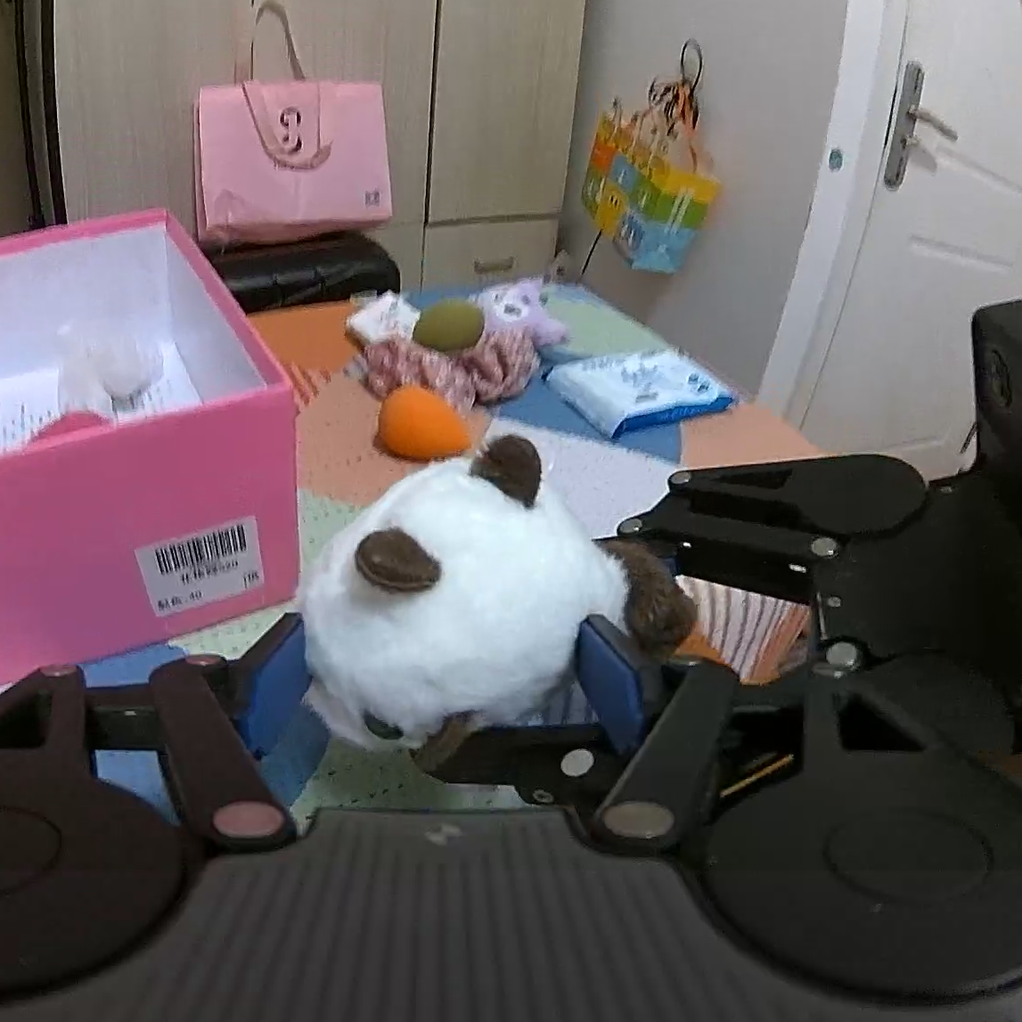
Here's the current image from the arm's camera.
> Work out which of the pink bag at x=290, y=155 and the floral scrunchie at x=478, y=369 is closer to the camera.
The floral scrunchie, it seems.
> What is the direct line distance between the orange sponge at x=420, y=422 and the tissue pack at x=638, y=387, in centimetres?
Looks like 17.0 centimetres.
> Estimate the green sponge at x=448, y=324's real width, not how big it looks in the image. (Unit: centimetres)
Probably around 4.5 centimetres.
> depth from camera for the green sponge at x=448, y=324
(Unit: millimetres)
Its depth is about 420 millimetres.
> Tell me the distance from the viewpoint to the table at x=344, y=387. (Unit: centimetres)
44.9 centimetres.
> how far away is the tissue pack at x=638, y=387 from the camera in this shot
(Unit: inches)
17.5 inches.
